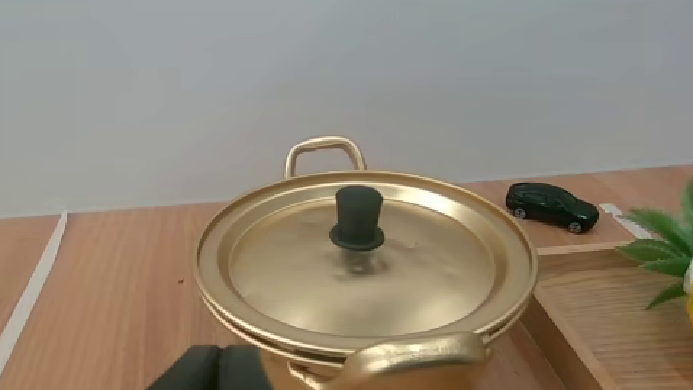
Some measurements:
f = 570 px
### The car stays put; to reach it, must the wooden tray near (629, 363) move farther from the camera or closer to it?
Farther

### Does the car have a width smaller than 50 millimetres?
Yes

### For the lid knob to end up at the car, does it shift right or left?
Right

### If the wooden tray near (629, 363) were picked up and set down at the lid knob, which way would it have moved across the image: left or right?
Left

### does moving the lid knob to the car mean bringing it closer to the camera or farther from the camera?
Farther

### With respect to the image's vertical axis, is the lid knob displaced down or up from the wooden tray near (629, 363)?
Up

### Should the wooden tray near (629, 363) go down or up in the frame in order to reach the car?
Up

